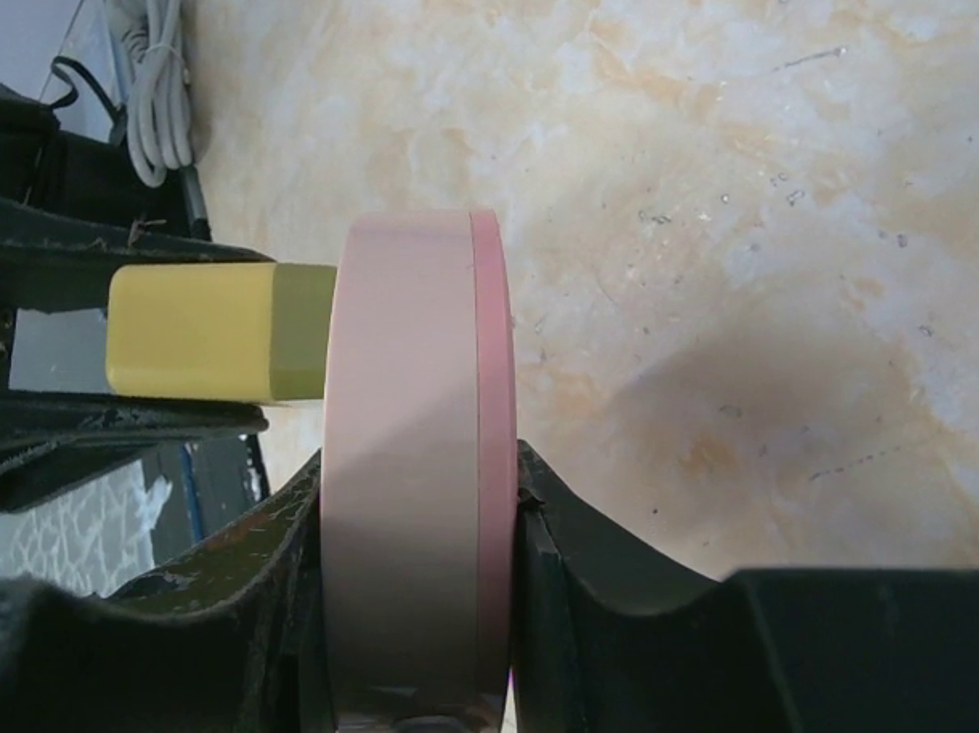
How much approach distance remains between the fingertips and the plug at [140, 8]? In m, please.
About 0.390 meters.
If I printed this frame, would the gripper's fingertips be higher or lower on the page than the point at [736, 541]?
In the frame, the gripper's fingertips appear higher than the point at [736, 541].
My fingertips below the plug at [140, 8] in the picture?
Yes.
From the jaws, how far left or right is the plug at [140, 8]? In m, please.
Around 0.203 meters left.
